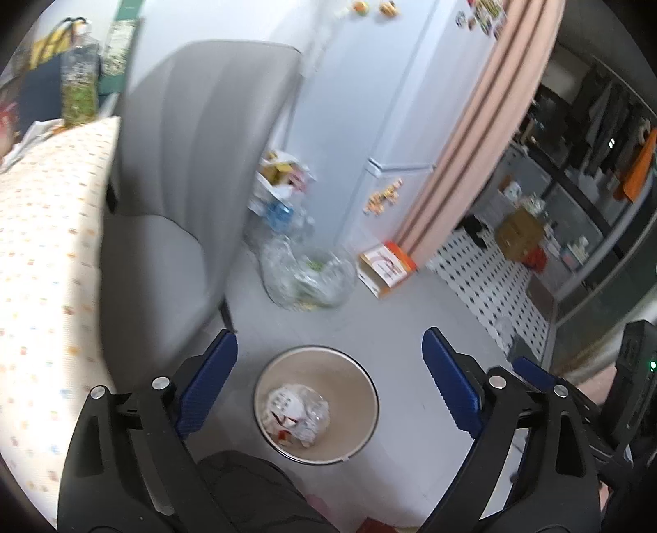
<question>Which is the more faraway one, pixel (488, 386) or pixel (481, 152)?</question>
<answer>pixel (481, 152)</answer>
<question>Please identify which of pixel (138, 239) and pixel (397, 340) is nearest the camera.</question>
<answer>pixel (138, 239)</answer>
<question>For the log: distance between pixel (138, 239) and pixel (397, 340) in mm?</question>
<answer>1050 mm</answer>
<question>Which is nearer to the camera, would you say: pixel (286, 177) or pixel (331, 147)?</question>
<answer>pixel (331, 147)</answer>
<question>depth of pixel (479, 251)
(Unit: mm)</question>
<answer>1875 mm</answer>
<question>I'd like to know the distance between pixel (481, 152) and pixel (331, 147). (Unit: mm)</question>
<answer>641 mm</answer>
